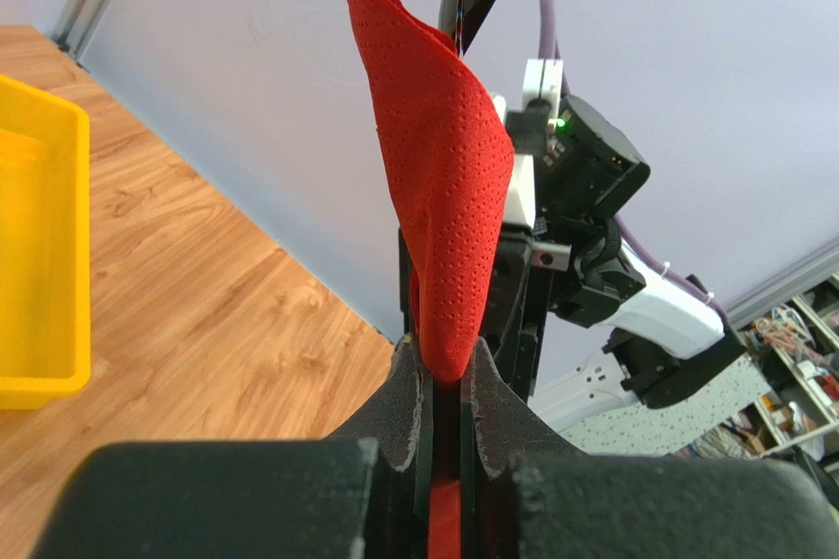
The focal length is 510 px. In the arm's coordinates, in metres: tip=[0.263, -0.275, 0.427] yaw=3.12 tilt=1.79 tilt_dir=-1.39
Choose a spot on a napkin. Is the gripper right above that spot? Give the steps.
Napkin: pixel (441, 175)
Where the gripper would land: below the picture
Error right in the picture: about -0.041 m
Error up in the picture: about -0.013 m, after correcting for the viewing angle (in raw pixels, the point is above the landing spot)
Picture right, in the arm's axes = (cos(yaw), sin(yaw)) = (cos(3.12), sin(3.12)) = (-1.000, 0.022)
Picture up, in the arm's axes = (-sin(yaw), cos(yaw)) = (-0.022, -1.000)
Move = error right * picture right + error up * picture up = -0.041 * (-1.000, 0.022) + (-0.013) * (-0.022, -1.000) = (0.041, 0.012) m
New position = tip + move = (0.263, -0.275) + (0.041, 0.012) = (0.304, -0.263) m
Distance to move = sqrt(0.041^2 + 0.012^2) = 0.043 m
Lined up (within 0.02 m)? 0.043 >= 0.02, so no
